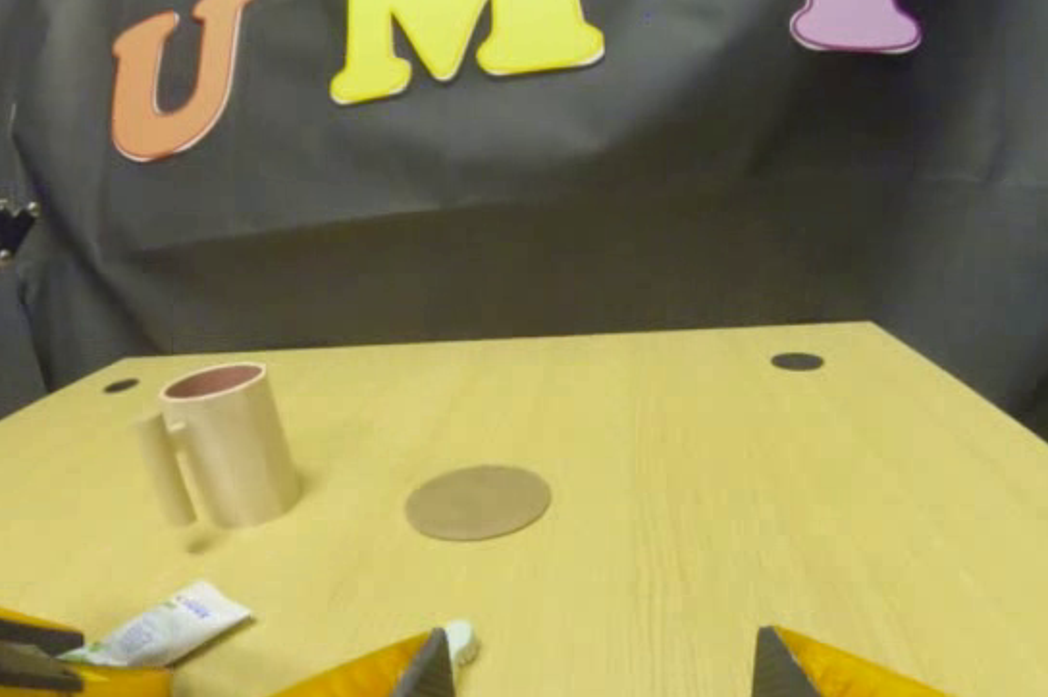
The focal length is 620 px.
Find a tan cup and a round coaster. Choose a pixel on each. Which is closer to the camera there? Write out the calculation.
Tan cup: at (214, 439), depth ≈ 32.9 cm
Round coaster: at (480, 501), depth ≈ 38.5 cm
Compare the depths: 32.9 < 38.5
Closer to the camera: tan cup
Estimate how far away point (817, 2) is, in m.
0.54
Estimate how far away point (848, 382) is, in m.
0.54
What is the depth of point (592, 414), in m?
0.52
